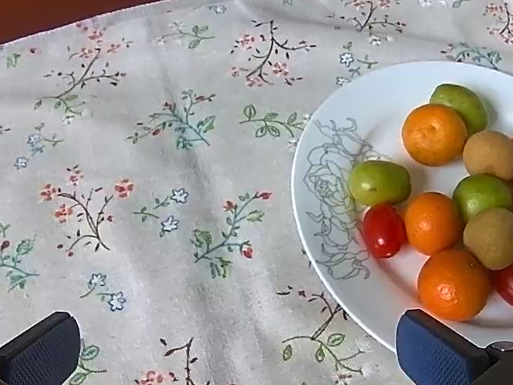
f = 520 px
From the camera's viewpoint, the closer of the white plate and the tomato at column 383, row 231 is the tomato.
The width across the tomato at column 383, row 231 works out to 2 centimeters.
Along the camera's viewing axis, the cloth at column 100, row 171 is 29 centimeters out.
